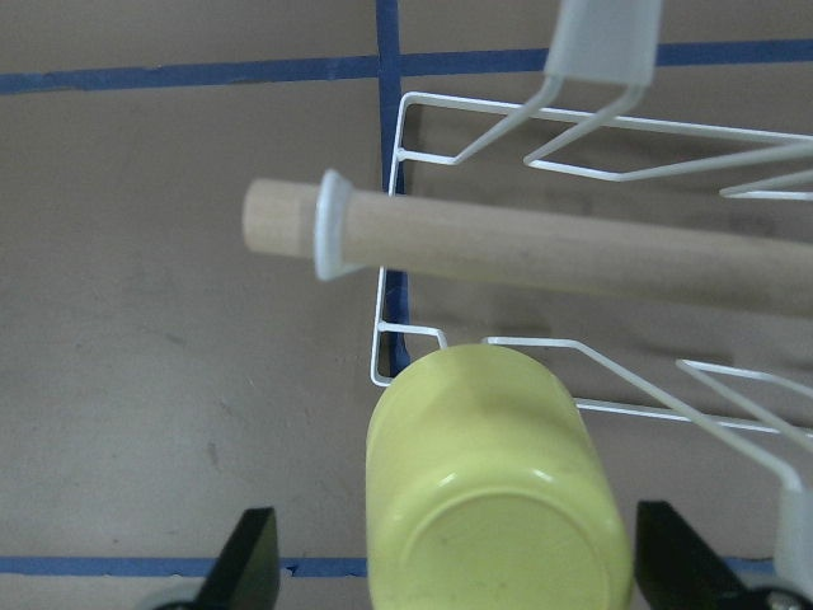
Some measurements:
> Current distance from fingertips to the bright yellow IKEA cup? Answer in a sentence.
The separation between the fingertips and the bright yellow IKEA cup measures 4.2 cm.
